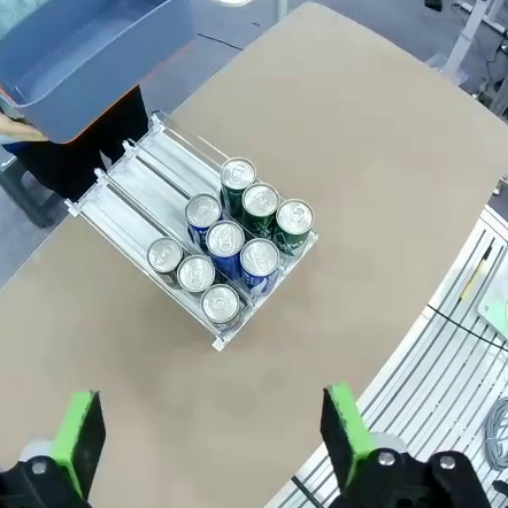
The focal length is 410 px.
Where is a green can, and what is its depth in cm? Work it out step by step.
Location: (261, 199)
Opposite edges: (243, 209), (275, 211)
Apparent span = sqrt((275 - 243)^2 + (211 - 209)^2) = 32 px
Real span ≈ 4.4 cm
Distance from the camera = focal length * real span / apparent span = 410 * 4.4 / 32 = 56.4 cm
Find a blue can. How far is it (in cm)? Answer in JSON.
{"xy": [202, 208], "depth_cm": 56.4}
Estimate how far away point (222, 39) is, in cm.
201.2
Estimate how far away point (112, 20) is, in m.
0.561
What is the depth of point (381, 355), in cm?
62.2
